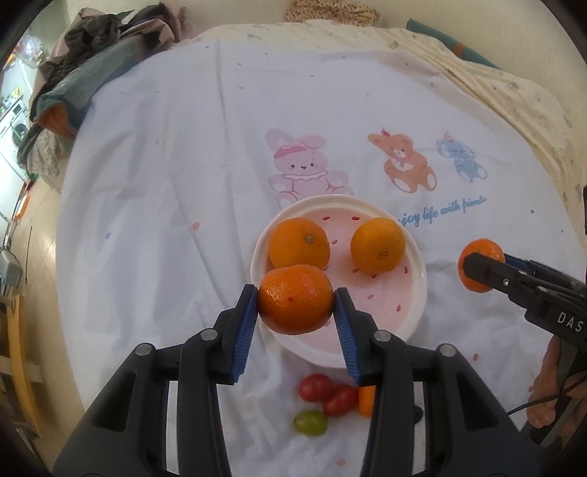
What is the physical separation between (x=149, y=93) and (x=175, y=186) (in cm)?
27.2

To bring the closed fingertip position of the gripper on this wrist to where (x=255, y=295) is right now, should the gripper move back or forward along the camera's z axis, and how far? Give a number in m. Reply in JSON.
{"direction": "back", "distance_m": 0.018}

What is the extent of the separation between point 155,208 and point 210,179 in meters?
0.08

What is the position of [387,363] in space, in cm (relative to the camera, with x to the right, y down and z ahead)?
(3.1, 4.2, 6.2)

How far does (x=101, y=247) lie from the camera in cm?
21.2

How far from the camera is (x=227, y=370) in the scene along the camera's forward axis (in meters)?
0.06

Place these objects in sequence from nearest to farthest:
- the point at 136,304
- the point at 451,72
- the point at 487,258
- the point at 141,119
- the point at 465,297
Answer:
the point at 487,258
the point at 136,304
the point at 465,297
the point at 141,119
the point at 451,72

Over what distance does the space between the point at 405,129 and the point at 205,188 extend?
14.65 inches

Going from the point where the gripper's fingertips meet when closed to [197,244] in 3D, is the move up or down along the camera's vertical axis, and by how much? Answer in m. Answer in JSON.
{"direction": "up", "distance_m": 0.024}

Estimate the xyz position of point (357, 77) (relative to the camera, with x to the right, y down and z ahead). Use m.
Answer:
(0.157, -0.395, 0.450)

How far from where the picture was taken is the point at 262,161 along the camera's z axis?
305 mm

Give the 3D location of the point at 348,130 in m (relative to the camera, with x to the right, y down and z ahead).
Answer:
(0.092, -0.178, 0.347)

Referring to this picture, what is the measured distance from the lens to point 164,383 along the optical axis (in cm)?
6.2

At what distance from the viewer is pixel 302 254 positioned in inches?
8.07

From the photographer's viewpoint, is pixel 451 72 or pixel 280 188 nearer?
pixel 280 188

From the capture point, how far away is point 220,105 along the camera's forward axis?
1.111ft

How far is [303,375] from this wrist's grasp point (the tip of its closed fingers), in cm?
11.8

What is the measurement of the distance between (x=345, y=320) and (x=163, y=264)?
8.22 inches

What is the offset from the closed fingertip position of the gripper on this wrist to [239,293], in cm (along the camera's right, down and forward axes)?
(-5.6, 2.4, 9.1)

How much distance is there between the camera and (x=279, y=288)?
11.0 centimetres

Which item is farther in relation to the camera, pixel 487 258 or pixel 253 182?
pixel 253 182

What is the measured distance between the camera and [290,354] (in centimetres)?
19.8

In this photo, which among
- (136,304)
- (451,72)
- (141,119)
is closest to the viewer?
(136,304)

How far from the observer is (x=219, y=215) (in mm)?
259

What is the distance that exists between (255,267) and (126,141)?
0.29 meters

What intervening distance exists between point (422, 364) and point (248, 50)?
0.71 m

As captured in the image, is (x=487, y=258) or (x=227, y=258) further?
(x=227, y=258)
